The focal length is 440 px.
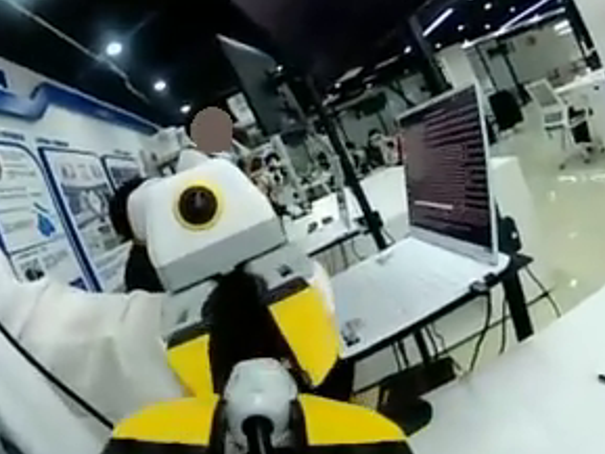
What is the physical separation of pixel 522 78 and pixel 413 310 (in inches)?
215.51

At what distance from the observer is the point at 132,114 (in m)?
4.111

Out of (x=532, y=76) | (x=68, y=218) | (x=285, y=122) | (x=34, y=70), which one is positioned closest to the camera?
(x=285, y=122)

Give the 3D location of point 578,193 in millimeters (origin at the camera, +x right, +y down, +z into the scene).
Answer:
(2268, -238, 3083)

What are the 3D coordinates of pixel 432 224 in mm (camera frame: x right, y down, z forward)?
(228, -2, 752)

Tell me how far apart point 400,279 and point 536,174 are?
13.935ft

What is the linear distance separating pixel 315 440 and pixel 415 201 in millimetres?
769

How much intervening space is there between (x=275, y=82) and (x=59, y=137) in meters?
1.893

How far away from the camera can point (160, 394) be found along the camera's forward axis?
31.7 centimetres

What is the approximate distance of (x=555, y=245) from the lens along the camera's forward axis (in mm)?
2502

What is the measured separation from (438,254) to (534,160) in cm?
464.8

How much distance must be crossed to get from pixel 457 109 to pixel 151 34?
366.9 centimetres

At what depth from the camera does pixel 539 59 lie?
4755mm

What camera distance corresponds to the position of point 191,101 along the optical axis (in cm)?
473.0

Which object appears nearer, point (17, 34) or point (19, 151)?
point (19, 151)

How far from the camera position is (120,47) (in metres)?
3.440

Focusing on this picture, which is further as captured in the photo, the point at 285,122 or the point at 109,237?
the point at 109,237

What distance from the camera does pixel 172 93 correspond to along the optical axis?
459.7 cm

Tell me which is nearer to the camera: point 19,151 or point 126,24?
point 19,151

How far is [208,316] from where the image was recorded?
0.199 m

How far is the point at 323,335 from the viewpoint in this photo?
6.71 inches

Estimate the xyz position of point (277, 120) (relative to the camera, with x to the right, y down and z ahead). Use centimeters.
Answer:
(-8.1, -35.5, 143.1)

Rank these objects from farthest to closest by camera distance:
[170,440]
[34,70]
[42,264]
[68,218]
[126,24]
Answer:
[126,24], [34,70], [68,218], [42,264], [170,440]
